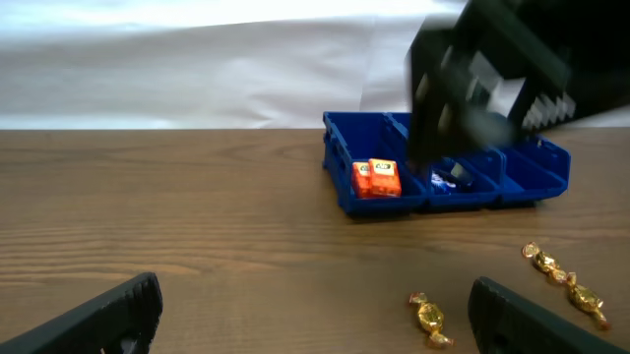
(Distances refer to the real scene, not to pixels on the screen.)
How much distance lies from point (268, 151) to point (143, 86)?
0.243 meters

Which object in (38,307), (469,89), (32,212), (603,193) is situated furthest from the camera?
(603,193)

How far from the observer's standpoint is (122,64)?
0.520 meters

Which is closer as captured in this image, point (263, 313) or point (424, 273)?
point (263, 313)

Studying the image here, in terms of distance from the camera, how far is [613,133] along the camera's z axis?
69.9 centimetres

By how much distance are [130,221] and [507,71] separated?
0.384 metres

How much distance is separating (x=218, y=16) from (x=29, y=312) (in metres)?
0.445

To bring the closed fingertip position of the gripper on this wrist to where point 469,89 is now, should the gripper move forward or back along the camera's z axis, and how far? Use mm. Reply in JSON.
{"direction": "forward", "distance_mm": 52}

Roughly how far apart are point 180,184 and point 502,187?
0.421 metres

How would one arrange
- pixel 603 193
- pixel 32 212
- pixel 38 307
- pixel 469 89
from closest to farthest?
1. pixel 469 89
2. pixel 38 307
3. pixel 32 212
4. pixel 603 193

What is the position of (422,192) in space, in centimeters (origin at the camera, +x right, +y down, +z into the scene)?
(13.6, 1.7, 37.8)

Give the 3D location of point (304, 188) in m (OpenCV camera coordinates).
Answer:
(-0.005, 0.015, 0.449)

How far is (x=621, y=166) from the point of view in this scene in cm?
56.1

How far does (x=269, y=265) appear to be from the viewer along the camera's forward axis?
32.5 cm

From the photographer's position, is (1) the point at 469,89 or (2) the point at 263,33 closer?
(1) the point at 469,89

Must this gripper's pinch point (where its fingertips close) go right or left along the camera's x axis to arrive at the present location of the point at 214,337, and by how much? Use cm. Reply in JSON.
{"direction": "left", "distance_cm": 7.6}

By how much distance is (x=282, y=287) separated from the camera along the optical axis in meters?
0.301

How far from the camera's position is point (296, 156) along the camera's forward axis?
527 millimetres

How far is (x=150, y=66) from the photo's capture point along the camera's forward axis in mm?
527

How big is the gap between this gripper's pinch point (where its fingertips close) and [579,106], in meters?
0.135

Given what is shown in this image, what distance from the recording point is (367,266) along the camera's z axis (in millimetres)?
329

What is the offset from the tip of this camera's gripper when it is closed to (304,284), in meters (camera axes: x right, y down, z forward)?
(-0.004, 0.067, 0.210)

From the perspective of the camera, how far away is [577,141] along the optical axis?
2.144 feet

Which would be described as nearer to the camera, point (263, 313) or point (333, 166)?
point (263, 313)

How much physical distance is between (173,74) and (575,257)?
62.0 centimetres

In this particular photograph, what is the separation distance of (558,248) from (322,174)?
0.306 metres

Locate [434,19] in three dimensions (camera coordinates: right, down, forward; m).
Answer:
(0.213, -0.268, 0.534)
